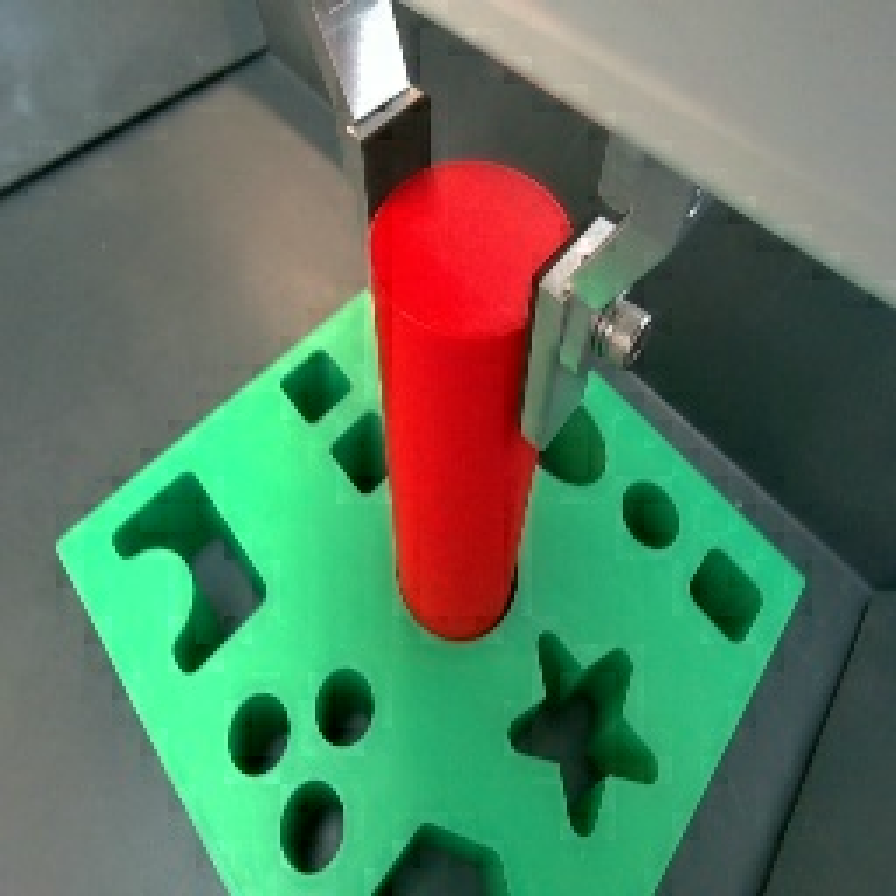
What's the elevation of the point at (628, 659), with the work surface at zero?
~49 mm
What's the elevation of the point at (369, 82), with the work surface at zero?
~193 mm
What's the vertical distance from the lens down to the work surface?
~266 mm
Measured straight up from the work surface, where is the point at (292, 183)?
~0 mm
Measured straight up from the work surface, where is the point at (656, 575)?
~50 mm
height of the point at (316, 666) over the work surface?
~51 mm
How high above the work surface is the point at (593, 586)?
~51 mm
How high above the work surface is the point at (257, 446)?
~50 mm
